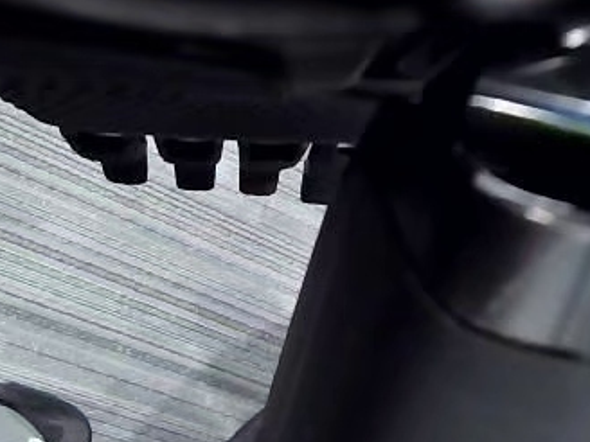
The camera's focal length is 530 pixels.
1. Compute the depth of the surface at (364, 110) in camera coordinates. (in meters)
0.067 m
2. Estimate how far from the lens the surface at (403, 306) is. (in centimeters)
5.0 cm
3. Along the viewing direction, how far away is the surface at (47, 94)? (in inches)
2.6 in
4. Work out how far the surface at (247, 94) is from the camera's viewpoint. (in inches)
2.5 in
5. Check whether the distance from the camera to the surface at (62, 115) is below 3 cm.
no
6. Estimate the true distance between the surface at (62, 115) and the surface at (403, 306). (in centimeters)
5.2 cm
